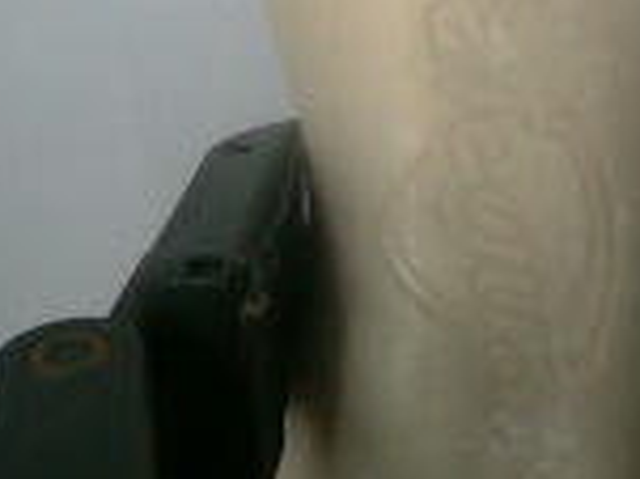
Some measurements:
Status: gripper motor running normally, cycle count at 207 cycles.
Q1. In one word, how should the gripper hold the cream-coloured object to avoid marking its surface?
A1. Gently

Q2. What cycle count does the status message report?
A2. 207 cycles

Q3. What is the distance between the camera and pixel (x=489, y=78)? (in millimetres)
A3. 72 mm.

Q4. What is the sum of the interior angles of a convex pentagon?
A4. The interior angles of a convex pentagon sum to 540 degrees.

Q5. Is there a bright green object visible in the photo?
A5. No, there is no bright green object visible in the photo.

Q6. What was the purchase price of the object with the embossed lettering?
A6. The purchase price cannot be determined from the photo.

